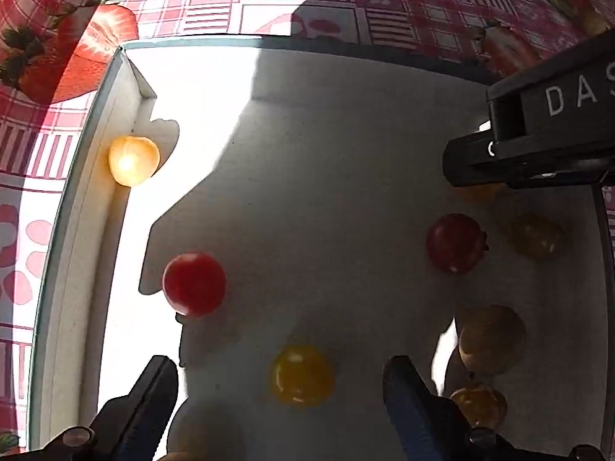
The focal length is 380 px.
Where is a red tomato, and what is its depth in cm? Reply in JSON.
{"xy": [194, 283], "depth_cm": 12.0}
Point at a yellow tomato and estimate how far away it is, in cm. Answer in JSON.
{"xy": [302, 374], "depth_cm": 11.8}
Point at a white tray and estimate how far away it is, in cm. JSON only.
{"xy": [72, 273], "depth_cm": 12.1}
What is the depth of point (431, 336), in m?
0.135
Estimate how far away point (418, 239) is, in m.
0.145
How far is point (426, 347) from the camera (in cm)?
13.4
